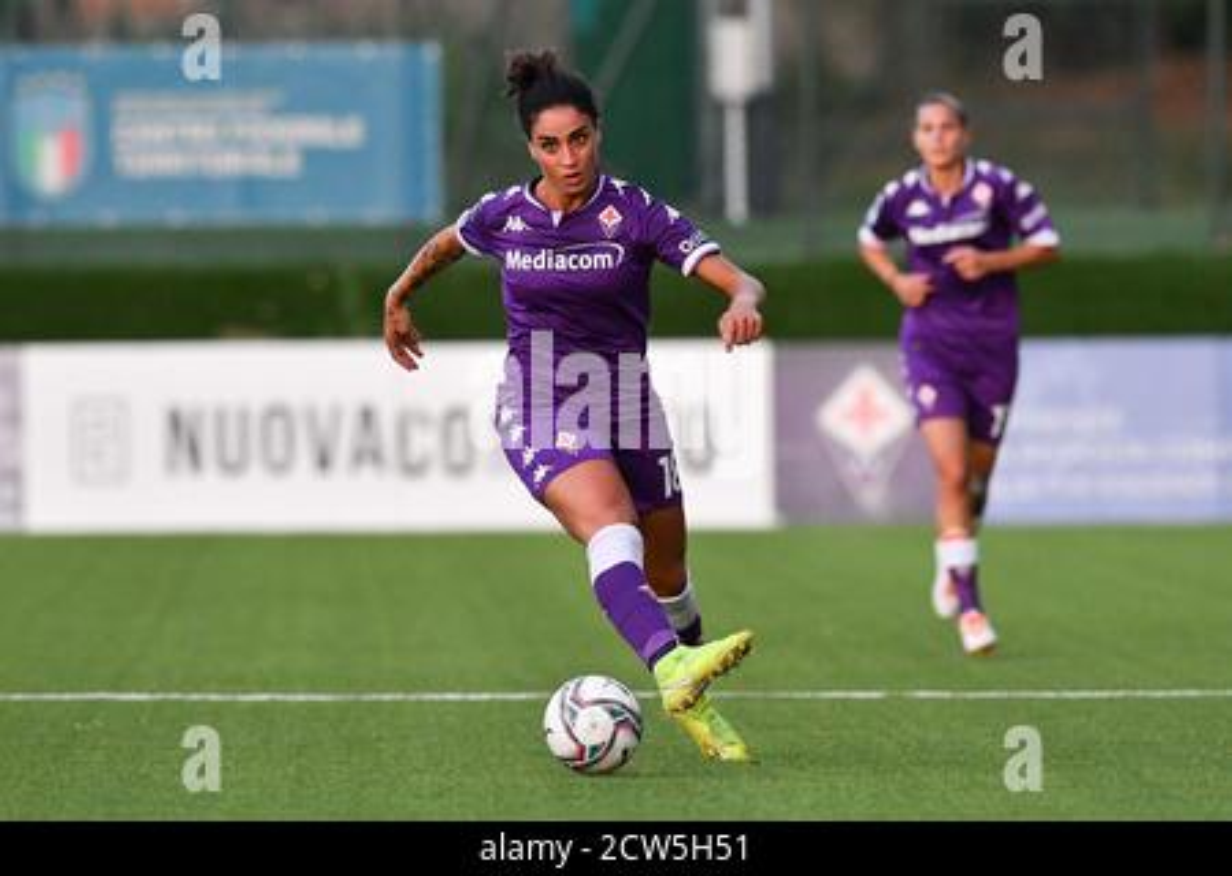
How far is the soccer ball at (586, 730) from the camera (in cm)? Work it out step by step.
Opposite edges: (542, 726), (643, 726)
Real span ≈ 29.7 cm
Apparent span = 643 − 542 = 101 px
Focal length ≈ 3370 px
Distance from the camera = focal length × real span / apparent span = 3370 × 29.7 / 101 = 991.0 cm
